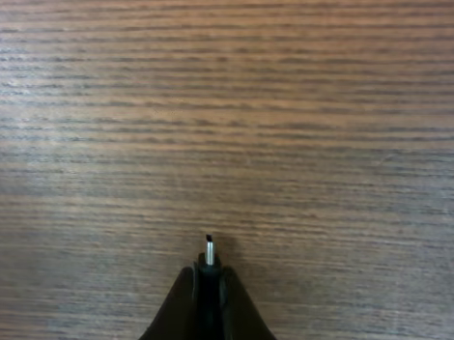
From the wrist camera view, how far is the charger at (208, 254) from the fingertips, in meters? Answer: It's 0.009 m.
